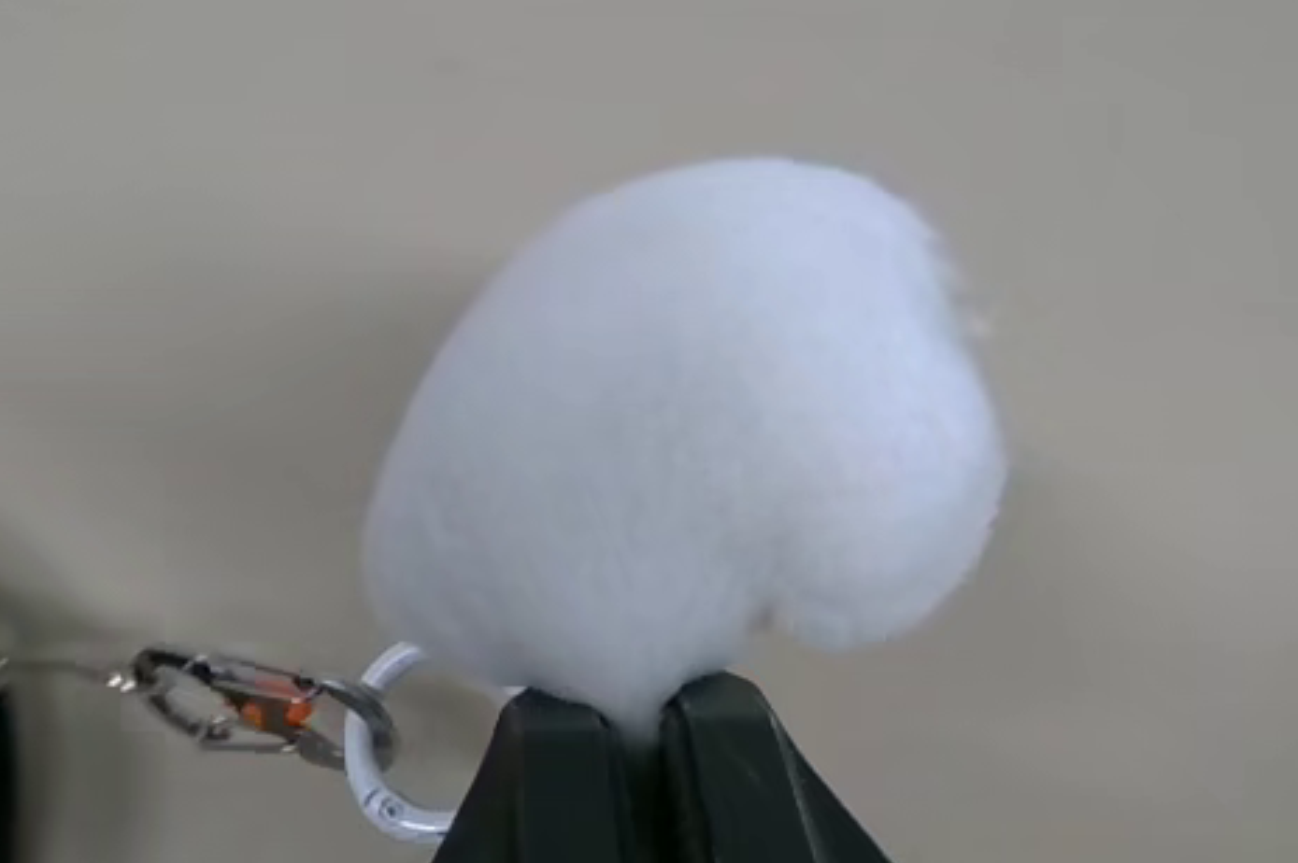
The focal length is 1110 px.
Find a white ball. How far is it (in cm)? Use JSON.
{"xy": [707, 421], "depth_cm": 8.7}
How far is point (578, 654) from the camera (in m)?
0.09
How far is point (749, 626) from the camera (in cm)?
8.9
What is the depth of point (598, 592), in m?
0.09
